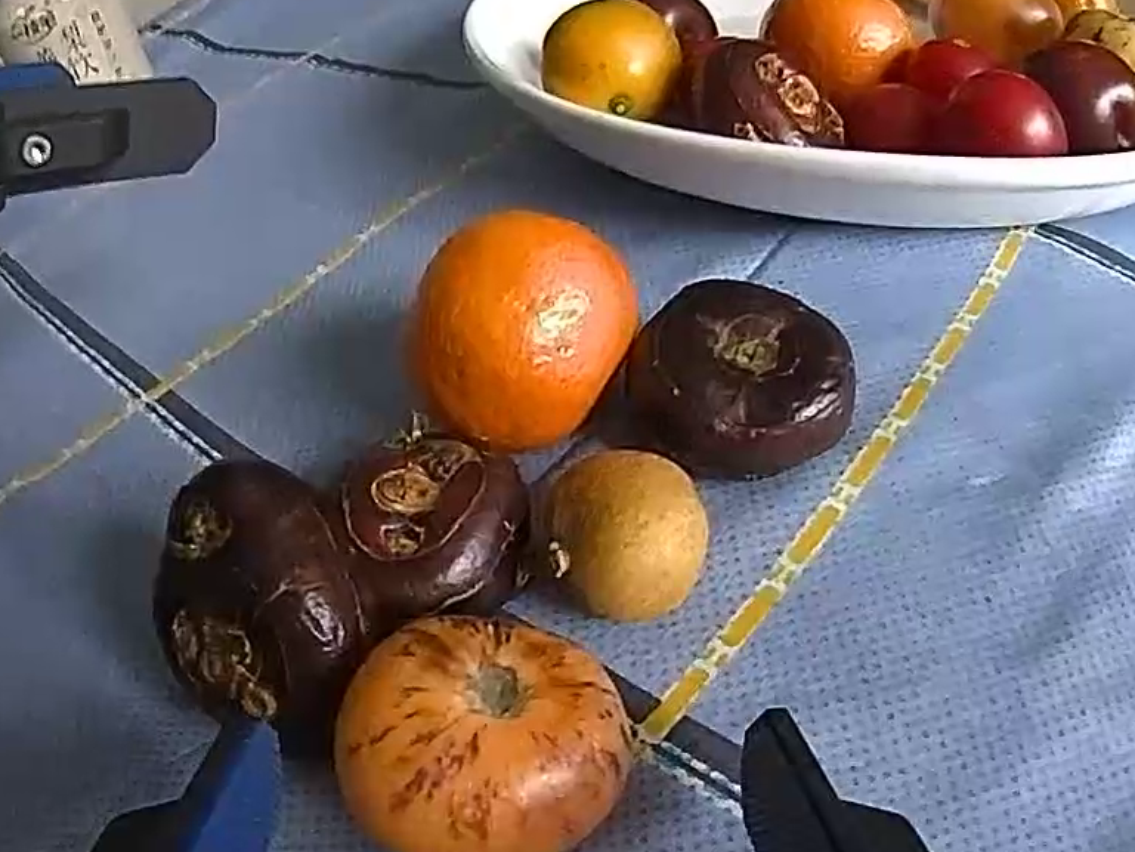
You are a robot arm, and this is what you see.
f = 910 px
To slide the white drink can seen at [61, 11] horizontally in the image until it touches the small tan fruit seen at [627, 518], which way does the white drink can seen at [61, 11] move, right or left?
right
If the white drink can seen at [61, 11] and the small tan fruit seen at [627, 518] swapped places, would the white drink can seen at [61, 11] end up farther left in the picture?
no
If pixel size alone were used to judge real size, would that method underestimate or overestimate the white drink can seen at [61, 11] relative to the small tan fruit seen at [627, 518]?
underestimate
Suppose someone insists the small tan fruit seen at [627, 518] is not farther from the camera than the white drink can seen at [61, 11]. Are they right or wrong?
right
